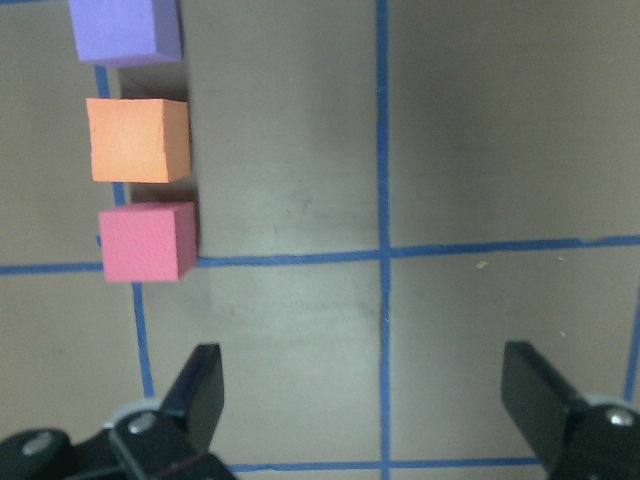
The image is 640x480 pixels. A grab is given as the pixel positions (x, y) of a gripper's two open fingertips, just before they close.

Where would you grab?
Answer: [[113, 198], [195, 271]]

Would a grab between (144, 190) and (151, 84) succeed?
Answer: Yes

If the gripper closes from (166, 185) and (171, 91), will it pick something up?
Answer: Yes

